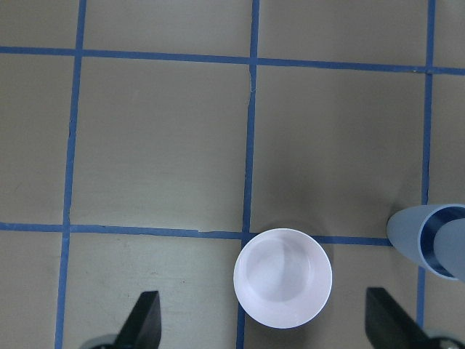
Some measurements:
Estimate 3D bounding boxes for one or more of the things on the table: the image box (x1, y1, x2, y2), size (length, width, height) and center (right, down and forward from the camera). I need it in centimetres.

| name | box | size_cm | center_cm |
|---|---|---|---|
| white plate | [233, 228, 332, 329] | [11.8, 11.2, 4.1] | [6.2, 12.8, 42.8] |

